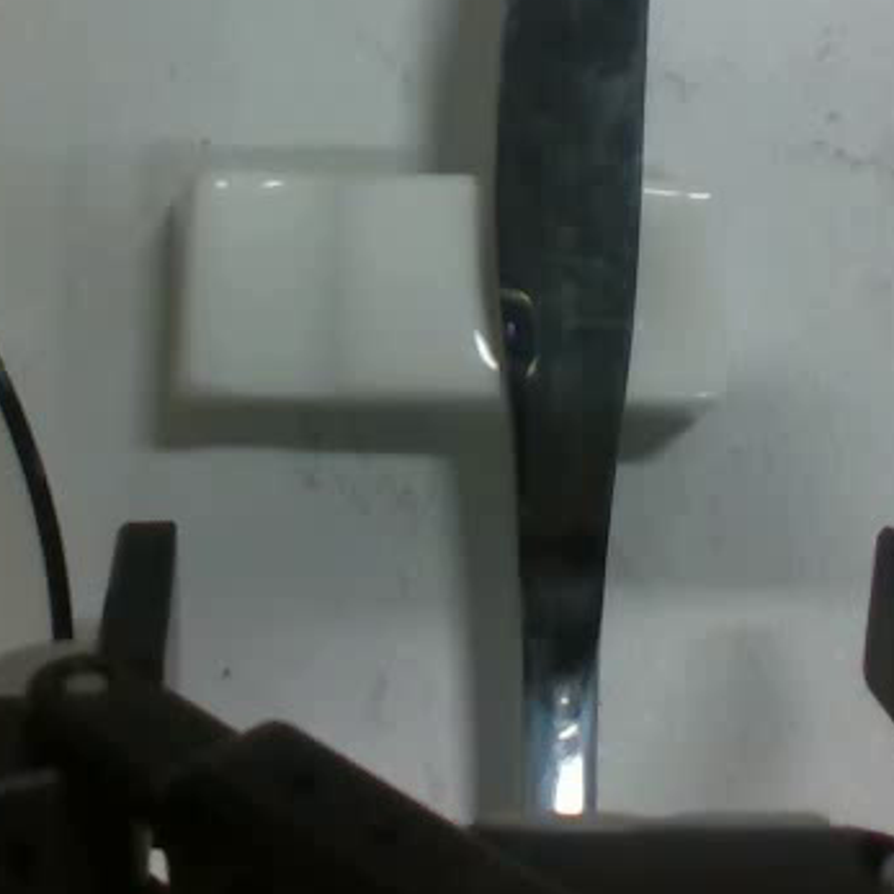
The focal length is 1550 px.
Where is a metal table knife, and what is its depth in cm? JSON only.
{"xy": [575, 3], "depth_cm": 19.7}
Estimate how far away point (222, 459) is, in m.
0.21
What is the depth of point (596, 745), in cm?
20.3
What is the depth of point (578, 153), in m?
0.20
